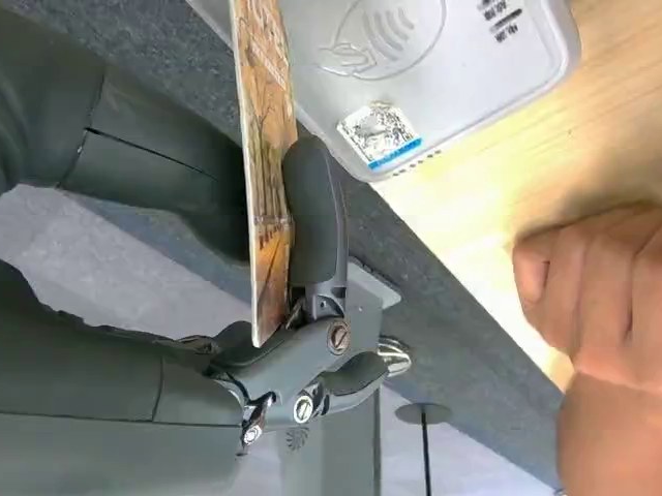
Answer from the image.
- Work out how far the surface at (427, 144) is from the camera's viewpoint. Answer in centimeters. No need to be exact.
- About 17 cm.
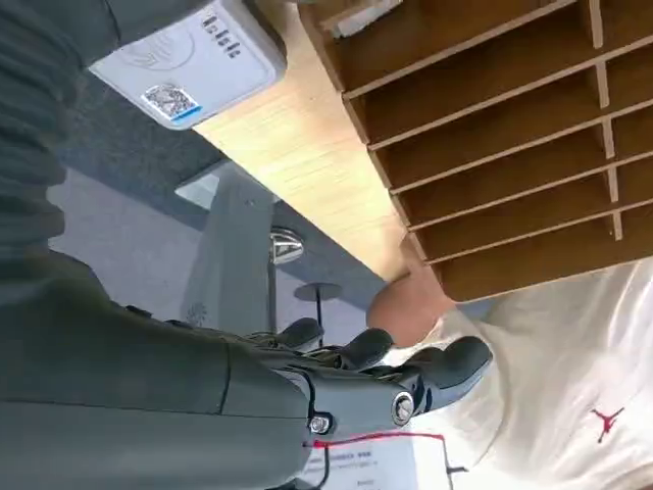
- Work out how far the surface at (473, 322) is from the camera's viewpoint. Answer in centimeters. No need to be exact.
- About 71 cm.
